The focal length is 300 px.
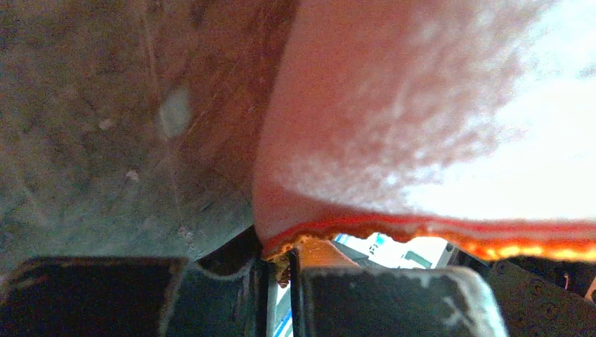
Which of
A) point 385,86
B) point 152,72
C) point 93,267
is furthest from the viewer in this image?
point 385,86

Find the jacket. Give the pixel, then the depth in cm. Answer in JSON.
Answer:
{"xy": [422, 141], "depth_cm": 9.2}

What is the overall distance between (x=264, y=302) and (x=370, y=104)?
65 mm

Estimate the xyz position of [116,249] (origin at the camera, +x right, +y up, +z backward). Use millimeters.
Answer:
(-47, -20, -78)

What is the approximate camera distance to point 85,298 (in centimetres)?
3.2

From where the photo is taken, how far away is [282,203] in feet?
0.346

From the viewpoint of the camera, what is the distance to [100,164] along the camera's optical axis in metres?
0.064

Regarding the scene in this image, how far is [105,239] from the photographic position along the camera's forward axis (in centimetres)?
7.3

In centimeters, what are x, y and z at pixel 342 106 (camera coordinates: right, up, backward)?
(1.4, 2.0, -9.4)

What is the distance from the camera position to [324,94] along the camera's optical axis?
3.76 inches

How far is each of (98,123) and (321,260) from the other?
0.059 meters

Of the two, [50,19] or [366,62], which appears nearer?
[50,19]

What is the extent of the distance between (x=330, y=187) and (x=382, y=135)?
2.4 centimetres

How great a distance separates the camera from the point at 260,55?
0.296 feet

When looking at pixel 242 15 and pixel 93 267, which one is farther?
pixel 242 15

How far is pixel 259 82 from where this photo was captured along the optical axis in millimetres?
96

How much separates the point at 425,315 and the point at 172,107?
0.067 metres

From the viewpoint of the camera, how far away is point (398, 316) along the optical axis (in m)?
0.031
